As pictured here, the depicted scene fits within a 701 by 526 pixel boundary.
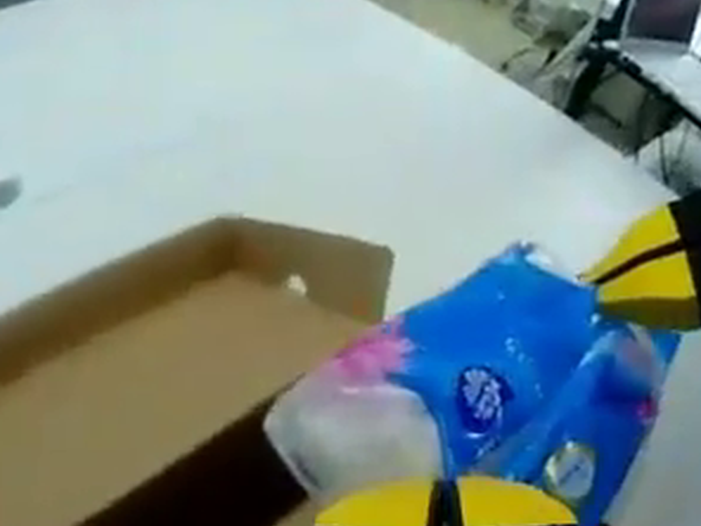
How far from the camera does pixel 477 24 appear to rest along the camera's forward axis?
3.182 m

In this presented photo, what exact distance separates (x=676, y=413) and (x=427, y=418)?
13.05 inches

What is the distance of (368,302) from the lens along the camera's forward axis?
25.5 centimetres

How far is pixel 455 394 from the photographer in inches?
4.87

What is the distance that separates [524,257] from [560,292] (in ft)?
0.059

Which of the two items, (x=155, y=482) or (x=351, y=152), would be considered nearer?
(x=155, y=482)

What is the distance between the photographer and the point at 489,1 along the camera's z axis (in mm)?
3724

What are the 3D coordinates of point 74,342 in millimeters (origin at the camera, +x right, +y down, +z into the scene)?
(-181, 50, 285)

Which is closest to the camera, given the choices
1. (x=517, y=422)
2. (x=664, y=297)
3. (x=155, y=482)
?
(x=517, y=422)

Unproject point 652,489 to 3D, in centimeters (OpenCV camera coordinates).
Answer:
(20.7, 16.6, 28.2)

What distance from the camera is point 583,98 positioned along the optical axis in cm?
88.6

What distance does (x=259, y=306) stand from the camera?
295mm

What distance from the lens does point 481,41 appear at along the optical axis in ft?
9.611

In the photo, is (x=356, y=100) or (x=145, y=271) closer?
(x=145, y=271)

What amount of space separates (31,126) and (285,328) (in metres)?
0.411

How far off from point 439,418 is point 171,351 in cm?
19.7

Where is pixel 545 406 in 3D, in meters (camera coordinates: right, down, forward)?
(0.055, 0.042, 0.131)

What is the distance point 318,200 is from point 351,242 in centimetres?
18.2

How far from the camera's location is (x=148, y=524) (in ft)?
0.627

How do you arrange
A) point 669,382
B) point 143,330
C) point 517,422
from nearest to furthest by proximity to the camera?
point 517,422, point 143,330, point 669,382

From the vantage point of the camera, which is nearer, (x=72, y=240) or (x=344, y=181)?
(x=72, y=240)

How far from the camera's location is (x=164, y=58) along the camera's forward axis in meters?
0.586

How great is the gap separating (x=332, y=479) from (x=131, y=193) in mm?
362
